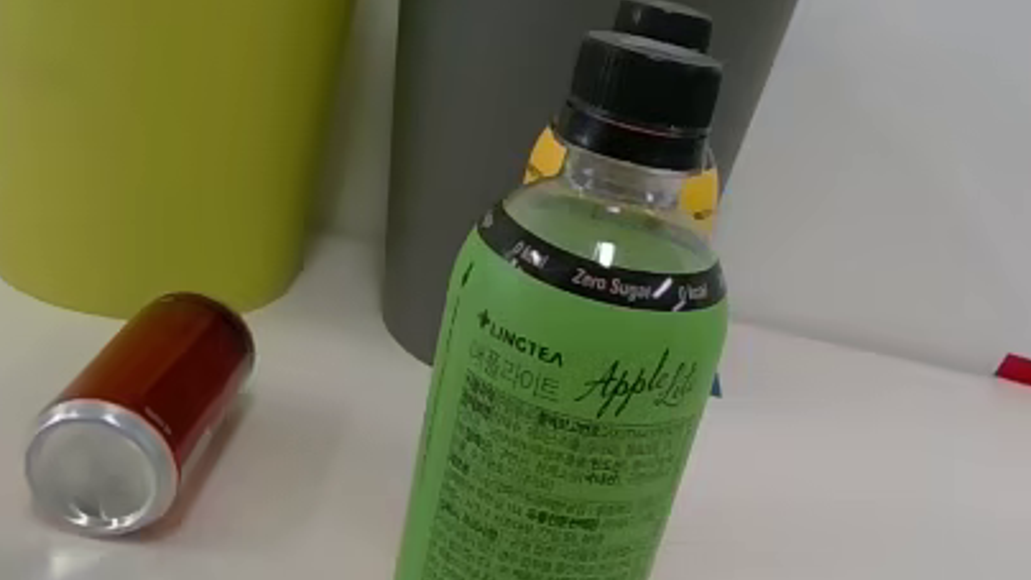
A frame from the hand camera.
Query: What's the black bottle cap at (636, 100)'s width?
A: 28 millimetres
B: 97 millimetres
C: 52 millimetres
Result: A
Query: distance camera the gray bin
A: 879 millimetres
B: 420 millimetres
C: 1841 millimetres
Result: B
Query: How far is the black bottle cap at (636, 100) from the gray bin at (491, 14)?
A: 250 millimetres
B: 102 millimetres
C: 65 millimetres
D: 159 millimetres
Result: A
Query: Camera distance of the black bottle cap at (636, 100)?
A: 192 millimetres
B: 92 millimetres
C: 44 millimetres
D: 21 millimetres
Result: A
